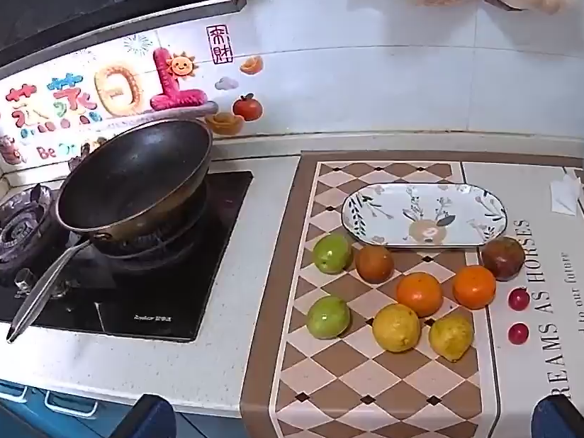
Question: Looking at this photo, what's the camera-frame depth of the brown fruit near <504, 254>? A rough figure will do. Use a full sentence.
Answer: The distance between the lens and the brown fruit near <504, 254> is 0.61 m.

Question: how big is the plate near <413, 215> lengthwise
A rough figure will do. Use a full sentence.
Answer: The real-world length of the plate near <413, 215> comes to approximately 0.28 m.

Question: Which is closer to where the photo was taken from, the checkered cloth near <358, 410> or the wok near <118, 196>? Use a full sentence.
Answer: The nearer to the camera, of the checkered cloth near <358, 410> and the wok near <118, 196>, is the checkered cloth.

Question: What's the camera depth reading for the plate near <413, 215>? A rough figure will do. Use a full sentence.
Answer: The distance from the camera to the plate near <413, 215> is 0.74 m.

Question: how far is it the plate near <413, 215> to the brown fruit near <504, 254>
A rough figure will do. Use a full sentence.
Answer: Measured point to point, the plate near <413, 215> and the brown fruit near <504, 254> are 0.19 m apart.

